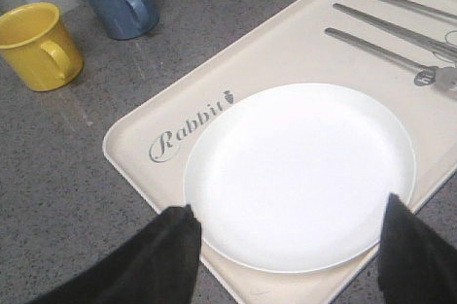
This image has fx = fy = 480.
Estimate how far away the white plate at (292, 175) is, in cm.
37.7
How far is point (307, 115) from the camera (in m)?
0.432
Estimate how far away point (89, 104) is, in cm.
49.5
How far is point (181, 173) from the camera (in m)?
0.413
